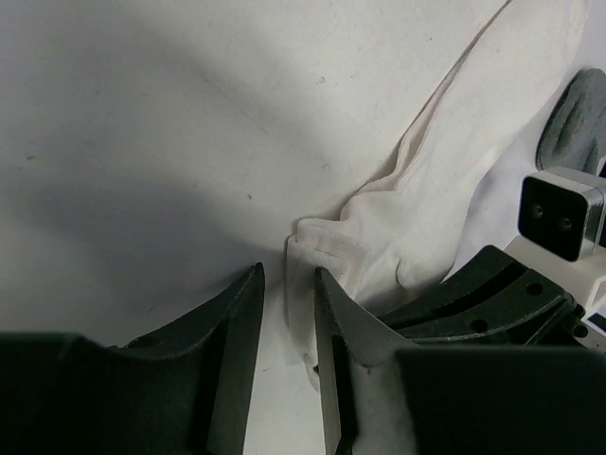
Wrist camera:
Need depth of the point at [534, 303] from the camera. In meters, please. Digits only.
0.174
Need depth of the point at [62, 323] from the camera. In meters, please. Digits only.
0.107
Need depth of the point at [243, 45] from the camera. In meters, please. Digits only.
0.106
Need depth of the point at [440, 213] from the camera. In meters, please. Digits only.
0.227
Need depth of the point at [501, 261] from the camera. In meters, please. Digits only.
0.200
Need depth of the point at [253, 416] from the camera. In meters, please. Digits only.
0.199
